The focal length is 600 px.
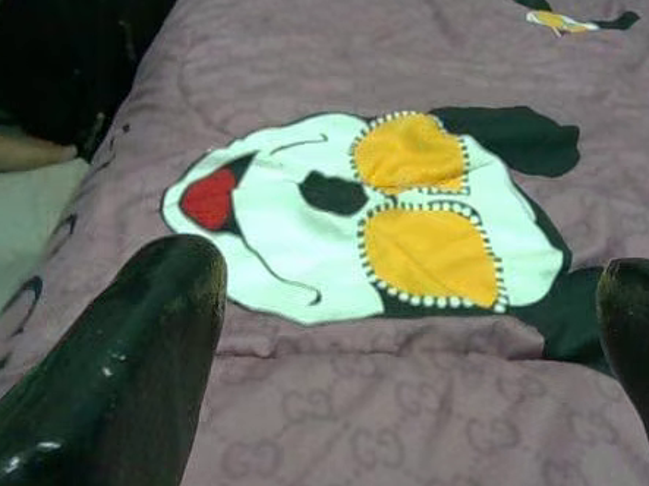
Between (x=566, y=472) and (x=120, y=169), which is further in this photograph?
(x=120, y=169)

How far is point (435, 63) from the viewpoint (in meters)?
0.473

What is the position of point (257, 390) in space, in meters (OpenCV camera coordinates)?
(-0.022, 0.048, 0.201)

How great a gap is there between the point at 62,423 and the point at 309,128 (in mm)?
315

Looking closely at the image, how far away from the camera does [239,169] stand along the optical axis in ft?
1.052

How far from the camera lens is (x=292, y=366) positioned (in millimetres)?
211

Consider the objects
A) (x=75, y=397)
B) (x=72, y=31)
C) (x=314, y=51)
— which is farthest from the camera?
(x=72, y=31)

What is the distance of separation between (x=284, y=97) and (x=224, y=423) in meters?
0.253

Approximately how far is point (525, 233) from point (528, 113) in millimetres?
150

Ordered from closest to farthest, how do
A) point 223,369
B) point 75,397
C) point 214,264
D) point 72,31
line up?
1. point 75,397
2. point 214,264
3. point 223,369
4. point 72,31

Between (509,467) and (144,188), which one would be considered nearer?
(509,467)

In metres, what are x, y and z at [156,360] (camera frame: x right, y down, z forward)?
(-0.019, 0.014, 0.072)

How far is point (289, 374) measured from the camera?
0.208 meters

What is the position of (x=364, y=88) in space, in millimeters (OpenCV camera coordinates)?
(28, -108, 419)

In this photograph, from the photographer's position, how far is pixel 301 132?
0.358 meters

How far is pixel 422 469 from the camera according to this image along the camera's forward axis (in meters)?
0.176

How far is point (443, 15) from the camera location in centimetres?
56.3

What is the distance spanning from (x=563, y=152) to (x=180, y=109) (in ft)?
0.793

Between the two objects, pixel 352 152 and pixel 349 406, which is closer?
pixel 349 406

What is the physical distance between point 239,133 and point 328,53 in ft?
0.485

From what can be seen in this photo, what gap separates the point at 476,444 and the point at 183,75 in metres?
0.322

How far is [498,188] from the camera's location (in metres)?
0.328

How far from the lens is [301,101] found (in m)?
0.392
